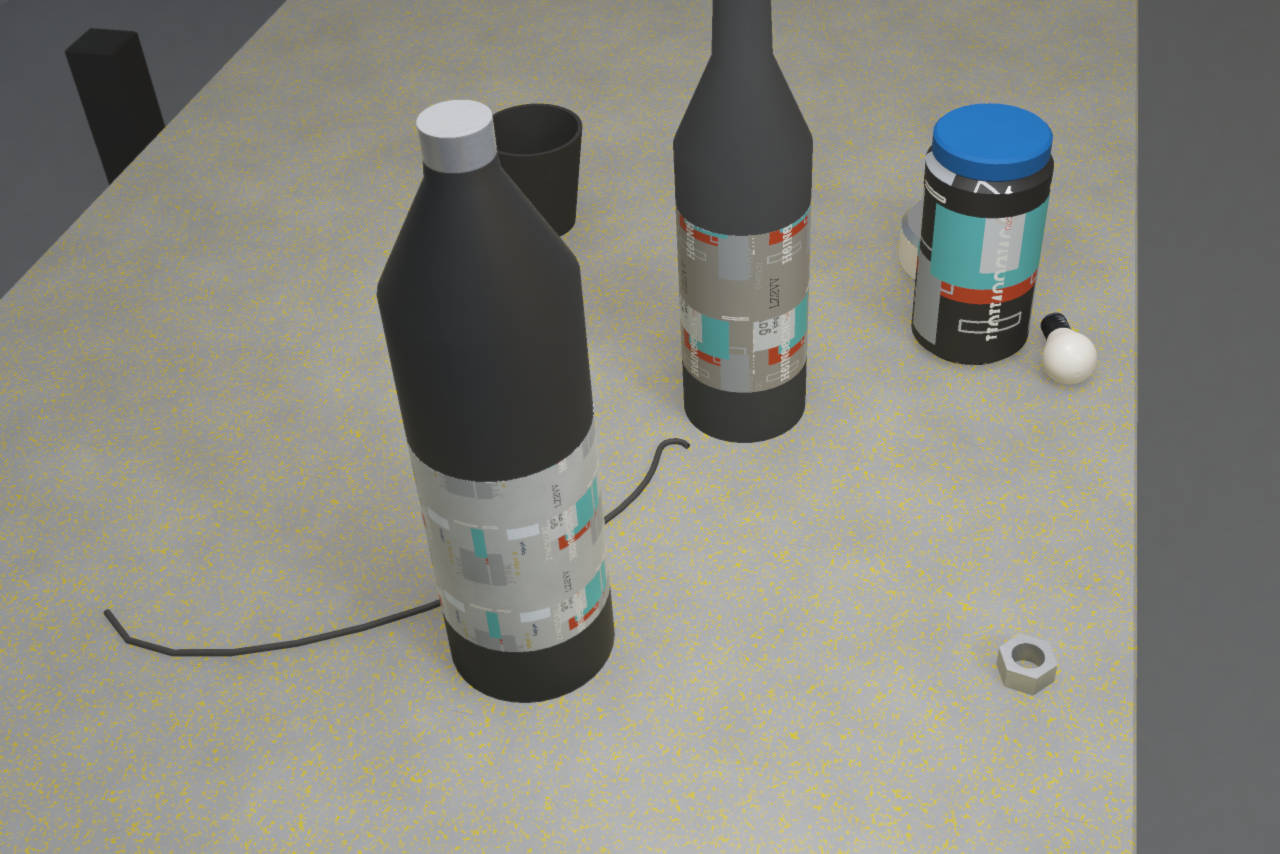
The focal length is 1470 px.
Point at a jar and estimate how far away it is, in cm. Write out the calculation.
Position in the image: (981, 232)
Edges: (971, 364), (995, 104)
Apparent size = √((995 − 971)² + (364 − 104)²) = 261 px
True size ≈ 16.0 cm
Depth = focal length × true size / apparent size = 1470 × 16.0 / 261 = 90.1 cm
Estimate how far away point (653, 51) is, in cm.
128.5
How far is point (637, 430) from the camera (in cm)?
90.8
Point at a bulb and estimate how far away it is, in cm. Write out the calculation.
Position in the image: (1066, 351)
Edges: (1045, 368), (1079, 333)
Apparent size = √((1079 − 1045)² + (368 − 333)²) = 49 px
True size ≈ 2.9 cm
Depth = focal length × true size / apparent size = 1470 × 2.9 / 49 = 87.0 cm
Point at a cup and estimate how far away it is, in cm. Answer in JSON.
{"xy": [543, 169], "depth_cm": 102.2}
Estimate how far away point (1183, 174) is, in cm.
281.2
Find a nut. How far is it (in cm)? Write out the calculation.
Position in the image: (1029, 653)
Edges: (998, 656), (1055, 673)
Apparent size = √((1055 − 998)² + (673 − 656)²) = 59 px
True size ≈ 2.8 cm
Depth = focal length × true size / apparent size = 1470 × 2.8 / 59 = 69.8 cm
